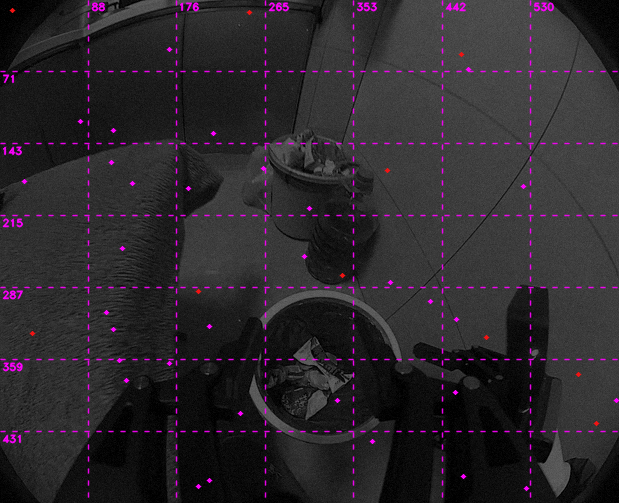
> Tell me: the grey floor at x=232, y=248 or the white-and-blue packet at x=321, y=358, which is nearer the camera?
the white-and-blue packet
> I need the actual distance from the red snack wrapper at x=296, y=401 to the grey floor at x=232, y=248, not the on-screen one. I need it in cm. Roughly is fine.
51 cm
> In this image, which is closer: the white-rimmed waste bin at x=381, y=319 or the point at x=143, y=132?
the white-rimmed waste bin at x=381, y=319
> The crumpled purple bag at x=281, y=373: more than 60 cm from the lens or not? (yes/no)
no
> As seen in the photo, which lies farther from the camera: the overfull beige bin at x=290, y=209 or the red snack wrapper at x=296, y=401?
the overfull beige bin
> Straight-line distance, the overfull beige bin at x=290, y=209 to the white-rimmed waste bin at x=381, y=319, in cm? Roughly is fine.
44 cm
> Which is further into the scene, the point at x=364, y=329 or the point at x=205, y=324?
the point at x=205, y=324
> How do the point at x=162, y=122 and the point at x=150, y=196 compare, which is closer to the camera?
the point at x=150, y=196
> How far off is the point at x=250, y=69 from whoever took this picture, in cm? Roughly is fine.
63 cm
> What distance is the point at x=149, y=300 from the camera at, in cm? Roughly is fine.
16 cm
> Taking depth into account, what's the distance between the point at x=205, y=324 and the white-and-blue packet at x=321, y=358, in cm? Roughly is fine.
32 cm
